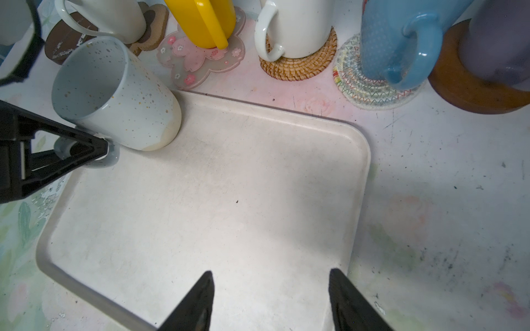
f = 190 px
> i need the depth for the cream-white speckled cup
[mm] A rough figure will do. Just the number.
178
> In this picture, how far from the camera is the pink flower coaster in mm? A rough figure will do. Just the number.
297
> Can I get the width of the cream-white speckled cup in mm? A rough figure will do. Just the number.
84
